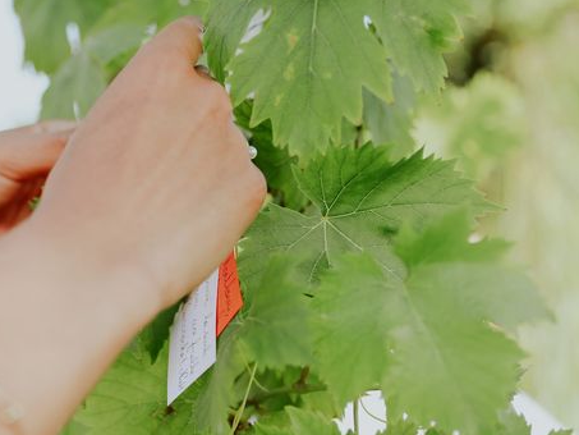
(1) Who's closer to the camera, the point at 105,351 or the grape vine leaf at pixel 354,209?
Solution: The point at 105,351
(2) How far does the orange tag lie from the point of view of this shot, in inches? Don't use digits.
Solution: Twenty inches
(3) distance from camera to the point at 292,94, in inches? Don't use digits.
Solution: Twenty-one inches
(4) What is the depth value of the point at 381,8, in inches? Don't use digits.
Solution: Twenty-one inches
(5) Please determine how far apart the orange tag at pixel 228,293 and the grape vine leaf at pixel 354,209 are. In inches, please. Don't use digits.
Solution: Three inches
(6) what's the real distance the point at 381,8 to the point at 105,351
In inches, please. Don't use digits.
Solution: Eight inches
